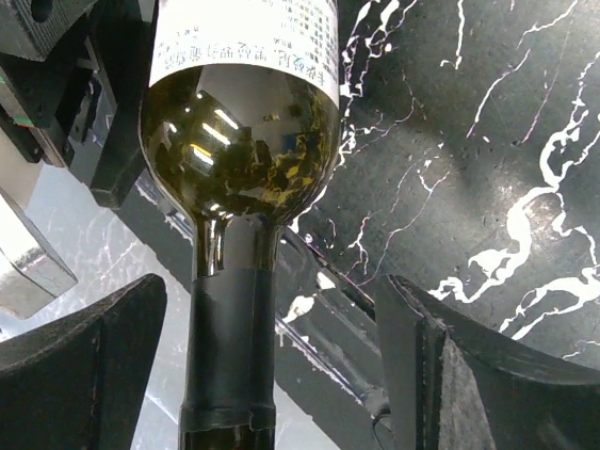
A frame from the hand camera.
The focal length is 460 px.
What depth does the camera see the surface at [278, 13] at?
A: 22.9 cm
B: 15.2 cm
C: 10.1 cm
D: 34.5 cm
B
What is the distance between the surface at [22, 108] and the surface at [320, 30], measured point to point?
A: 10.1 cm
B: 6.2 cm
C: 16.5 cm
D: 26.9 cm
A
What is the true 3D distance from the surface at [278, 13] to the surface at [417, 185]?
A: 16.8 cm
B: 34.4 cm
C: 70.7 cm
A
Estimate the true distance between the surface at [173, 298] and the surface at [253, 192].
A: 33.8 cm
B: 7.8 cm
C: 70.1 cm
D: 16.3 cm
A
